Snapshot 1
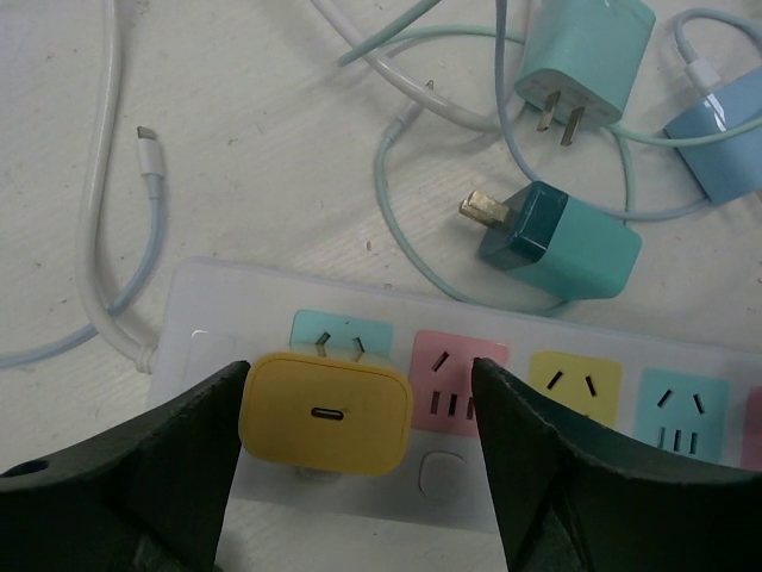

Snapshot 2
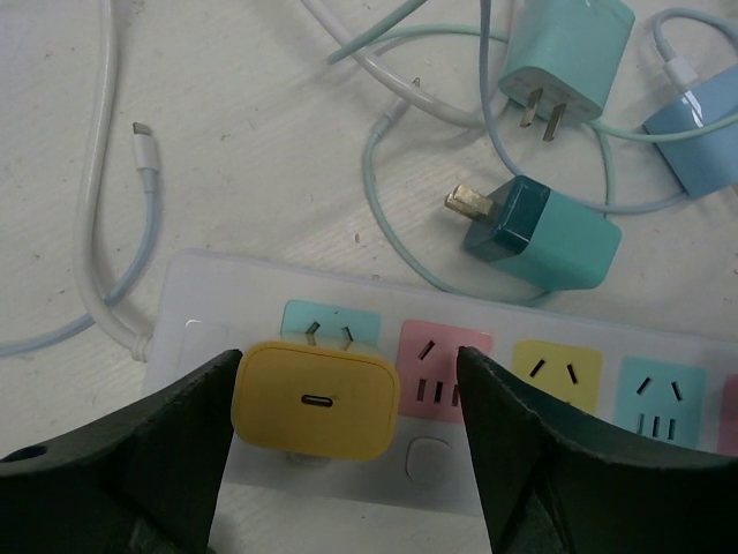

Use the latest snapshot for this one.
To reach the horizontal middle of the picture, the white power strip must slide right.
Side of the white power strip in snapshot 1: left.
